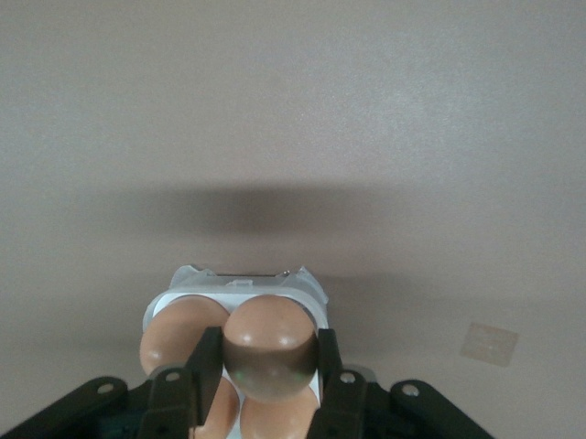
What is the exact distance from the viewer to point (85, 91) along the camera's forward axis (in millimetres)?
211

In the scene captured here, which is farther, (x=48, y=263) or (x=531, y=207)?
(x=48, y=263)

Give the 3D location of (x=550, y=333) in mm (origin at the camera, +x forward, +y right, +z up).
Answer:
(208, 151, -67)

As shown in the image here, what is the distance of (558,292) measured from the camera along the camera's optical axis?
0.20 meters

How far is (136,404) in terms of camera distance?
0.11m

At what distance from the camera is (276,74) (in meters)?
0.20

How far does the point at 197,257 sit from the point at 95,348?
0.10 metres

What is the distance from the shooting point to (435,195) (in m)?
0.20

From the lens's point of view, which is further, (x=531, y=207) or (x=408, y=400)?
(x=531, y=207)

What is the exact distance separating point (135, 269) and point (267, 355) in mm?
129

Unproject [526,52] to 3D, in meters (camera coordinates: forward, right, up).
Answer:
(0.185, 0.122, 0.089)

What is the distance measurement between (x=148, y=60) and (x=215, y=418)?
0.20 meters

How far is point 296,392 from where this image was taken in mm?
145

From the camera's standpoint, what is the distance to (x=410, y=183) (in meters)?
0.20

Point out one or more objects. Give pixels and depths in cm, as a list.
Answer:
- egg (270, 343): 13.9 cm

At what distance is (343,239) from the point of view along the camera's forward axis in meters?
0.21

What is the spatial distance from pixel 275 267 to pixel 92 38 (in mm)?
173
